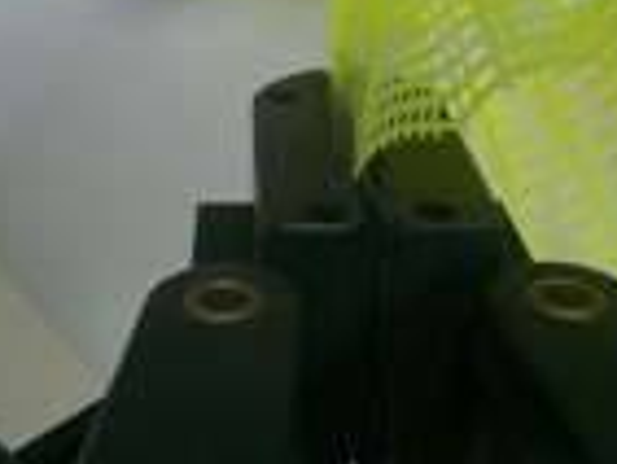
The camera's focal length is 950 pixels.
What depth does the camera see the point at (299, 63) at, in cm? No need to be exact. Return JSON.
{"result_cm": 26}
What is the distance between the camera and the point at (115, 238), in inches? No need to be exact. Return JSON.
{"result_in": 10}
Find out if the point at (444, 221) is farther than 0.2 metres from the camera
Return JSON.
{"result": false}
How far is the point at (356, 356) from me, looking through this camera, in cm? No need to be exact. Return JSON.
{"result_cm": 9}
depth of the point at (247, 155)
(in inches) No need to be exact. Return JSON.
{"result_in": 10}
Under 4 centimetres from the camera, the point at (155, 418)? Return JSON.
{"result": false}
